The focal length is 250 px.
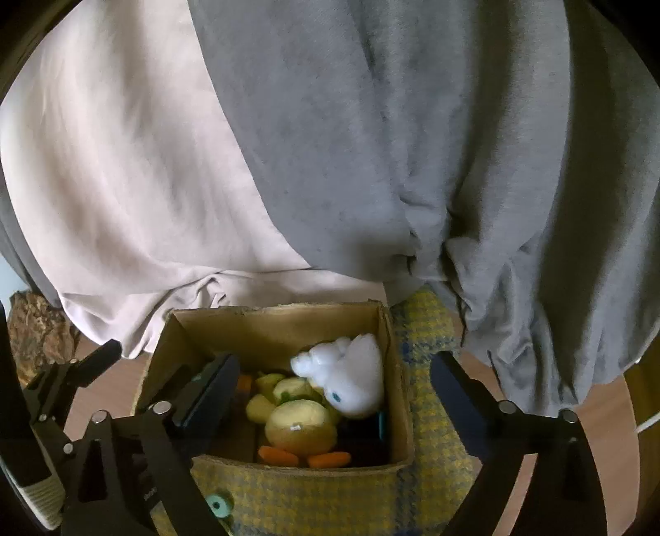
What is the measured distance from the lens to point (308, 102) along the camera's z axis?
0.161 metres

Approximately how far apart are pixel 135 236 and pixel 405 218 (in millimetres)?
360

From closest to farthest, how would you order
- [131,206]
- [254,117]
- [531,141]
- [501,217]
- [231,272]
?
[531,141]
[501,217]
[254,117]
[131,206]
[231,272]

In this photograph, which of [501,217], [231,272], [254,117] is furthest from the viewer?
[231,272]

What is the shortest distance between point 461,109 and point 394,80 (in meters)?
0.123

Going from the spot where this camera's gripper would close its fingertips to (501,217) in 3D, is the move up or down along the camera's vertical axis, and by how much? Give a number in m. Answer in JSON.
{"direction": "up", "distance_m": 0.090}

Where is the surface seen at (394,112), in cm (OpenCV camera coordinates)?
(5.0, -14.3, 17.3)

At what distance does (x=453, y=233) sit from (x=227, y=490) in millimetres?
438

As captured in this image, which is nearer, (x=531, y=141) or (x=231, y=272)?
(x=531, y=141)

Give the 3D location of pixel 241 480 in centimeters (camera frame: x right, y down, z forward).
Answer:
(-11.7, 24.9, 23.4)

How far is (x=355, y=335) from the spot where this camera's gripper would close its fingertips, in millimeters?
133

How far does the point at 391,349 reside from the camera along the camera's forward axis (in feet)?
0.668

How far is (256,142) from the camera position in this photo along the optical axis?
0.751ft

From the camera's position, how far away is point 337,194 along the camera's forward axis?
232 mm

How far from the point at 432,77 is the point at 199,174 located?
0.942ft

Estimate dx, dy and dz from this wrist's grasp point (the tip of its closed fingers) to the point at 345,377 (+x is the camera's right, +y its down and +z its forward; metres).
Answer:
(0.009, 0.045, 0.081)

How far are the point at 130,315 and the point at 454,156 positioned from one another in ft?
1.758

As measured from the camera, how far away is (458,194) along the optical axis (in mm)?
265

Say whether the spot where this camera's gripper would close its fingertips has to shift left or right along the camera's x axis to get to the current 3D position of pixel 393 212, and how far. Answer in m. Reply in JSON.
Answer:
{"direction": "right", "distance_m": 0.058}

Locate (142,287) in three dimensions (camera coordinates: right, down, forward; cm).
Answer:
(-30.3, 0.7, 31.9)

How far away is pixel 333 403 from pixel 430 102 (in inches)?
12.24

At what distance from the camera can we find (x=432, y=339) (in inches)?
14.27

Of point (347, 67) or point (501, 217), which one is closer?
point (347, 67)

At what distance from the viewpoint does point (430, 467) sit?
0.233 m

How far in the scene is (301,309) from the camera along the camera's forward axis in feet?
0.766

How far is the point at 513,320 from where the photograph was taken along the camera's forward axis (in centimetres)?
28.0

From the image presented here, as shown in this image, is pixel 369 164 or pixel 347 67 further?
pixel 369 164
